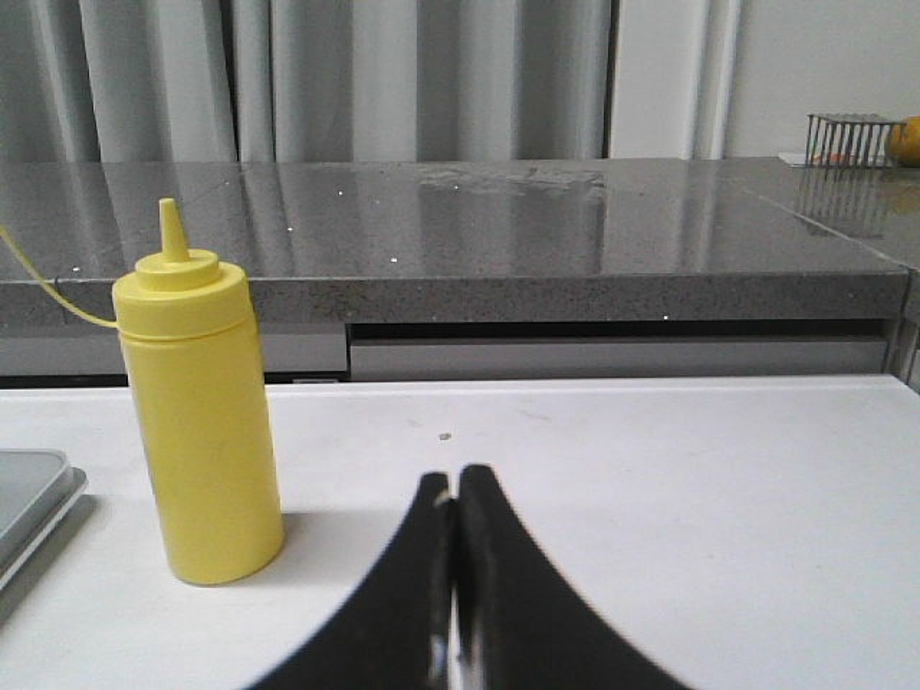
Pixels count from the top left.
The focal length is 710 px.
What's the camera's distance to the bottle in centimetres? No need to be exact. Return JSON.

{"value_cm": 32}

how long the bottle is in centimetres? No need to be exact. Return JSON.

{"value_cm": 20}

